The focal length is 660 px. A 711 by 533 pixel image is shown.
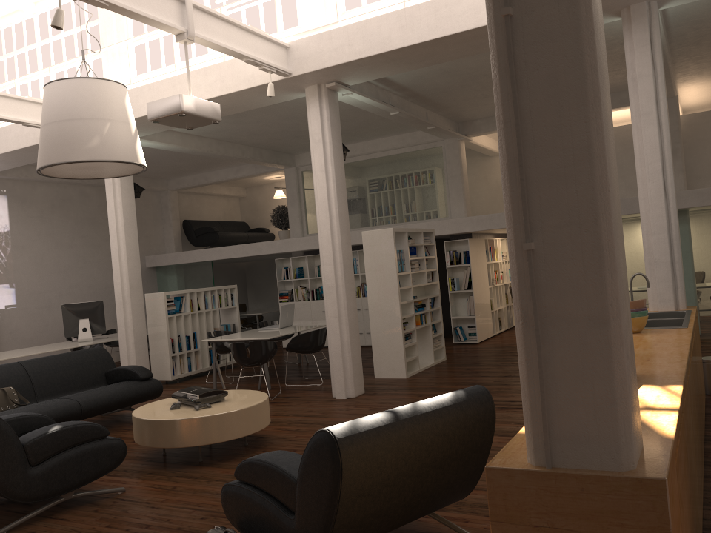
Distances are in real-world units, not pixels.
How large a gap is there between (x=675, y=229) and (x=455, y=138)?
8.47m

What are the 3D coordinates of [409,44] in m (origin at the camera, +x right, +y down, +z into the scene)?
(0.74, -3.00, 8.88)

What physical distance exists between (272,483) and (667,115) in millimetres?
6704

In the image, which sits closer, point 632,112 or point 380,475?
point 380,475

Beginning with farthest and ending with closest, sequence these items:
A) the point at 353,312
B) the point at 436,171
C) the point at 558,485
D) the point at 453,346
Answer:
the point at 436,171, the point at 453,346, the point at 353,312, the point at 558,485

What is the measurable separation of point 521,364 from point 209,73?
9.09 m

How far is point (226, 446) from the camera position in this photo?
8044 mm

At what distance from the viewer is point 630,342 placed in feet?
8.99

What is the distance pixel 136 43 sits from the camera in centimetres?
1284

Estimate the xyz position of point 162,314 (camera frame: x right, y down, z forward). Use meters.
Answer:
(-3.93, 0.97, 13.34)

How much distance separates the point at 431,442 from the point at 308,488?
834 millimetres

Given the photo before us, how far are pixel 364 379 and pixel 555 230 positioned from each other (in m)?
9.69

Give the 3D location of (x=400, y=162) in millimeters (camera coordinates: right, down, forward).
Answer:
(1153, -2681, 16922)

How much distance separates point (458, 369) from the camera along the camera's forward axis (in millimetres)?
12261

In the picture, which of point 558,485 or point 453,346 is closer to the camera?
point 558,485

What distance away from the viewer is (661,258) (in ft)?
26.8

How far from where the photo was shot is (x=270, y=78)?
9.40 meters

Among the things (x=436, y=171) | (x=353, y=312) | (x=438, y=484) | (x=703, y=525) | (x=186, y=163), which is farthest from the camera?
(x=186, y=163)

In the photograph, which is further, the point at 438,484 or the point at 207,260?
the point at 207,260

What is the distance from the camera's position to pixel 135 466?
753 centimetres

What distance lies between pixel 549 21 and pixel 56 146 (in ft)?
23.2

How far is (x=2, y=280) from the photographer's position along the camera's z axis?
15.8 m

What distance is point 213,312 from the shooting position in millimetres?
14809
